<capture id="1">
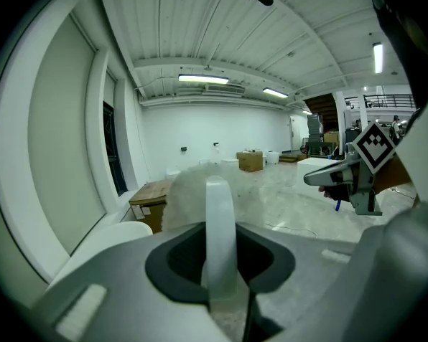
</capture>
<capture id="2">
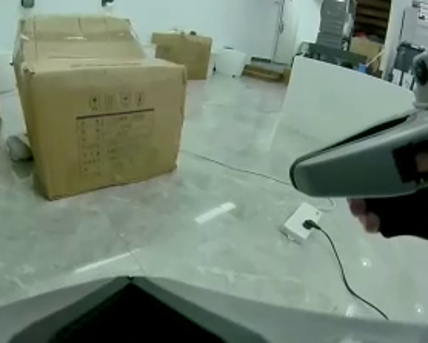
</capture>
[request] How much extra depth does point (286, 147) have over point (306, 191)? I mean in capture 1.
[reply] ~3.14 m
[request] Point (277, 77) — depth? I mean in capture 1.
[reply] ~2.15 m
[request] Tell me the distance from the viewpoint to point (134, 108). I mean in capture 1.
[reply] ~1.87 m
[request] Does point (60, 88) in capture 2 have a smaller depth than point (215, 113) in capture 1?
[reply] yes
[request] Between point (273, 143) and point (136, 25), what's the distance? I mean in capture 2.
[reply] ~2.69 m
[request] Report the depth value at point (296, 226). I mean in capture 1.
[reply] ~0.99 m
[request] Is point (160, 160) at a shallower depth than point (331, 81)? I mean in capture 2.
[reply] yes
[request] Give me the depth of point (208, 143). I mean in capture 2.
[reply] ~1.35 m
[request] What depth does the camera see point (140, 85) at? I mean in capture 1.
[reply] ~1.73 m
